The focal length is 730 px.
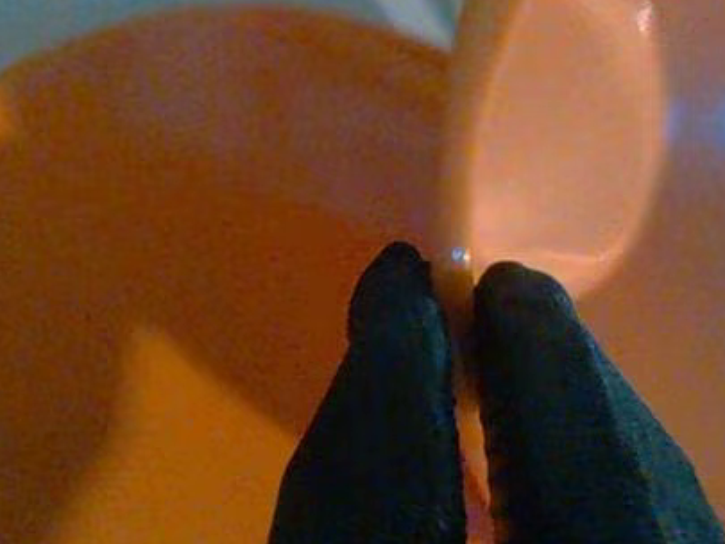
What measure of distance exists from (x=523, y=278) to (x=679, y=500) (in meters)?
0.033

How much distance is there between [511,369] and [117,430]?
80mm

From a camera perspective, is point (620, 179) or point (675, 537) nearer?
point (675, 537)

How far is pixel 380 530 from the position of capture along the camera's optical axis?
5.9 centimetres

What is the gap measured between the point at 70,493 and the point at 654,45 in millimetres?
152

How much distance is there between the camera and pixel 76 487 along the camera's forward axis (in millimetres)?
118

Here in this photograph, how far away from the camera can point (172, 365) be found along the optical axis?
0.137 metres

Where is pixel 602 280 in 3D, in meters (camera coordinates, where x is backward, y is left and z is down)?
(-0.178, -0.060, 0.002)

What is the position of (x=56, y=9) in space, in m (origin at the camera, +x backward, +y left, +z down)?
(-0.157, 0.065, -0.056)

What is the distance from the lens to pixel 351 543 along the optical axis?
5.9cm

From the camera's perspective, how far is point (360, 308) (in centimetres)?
8.5

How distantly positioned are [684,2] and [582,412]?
0.432ft

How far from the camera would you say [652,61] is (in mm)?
168

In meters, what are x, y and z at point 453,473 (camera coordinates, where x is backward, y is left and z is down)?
(-0.063, -0.008, 0.017)

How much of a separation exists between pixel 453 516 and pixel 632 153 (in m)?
0.138

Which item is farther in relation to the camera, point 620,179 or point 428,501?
point 620,179

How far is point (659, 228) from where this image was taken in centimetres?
18.0

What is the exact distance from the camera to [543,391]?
7.0cm

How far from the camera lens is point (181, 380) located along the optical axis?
0.137m
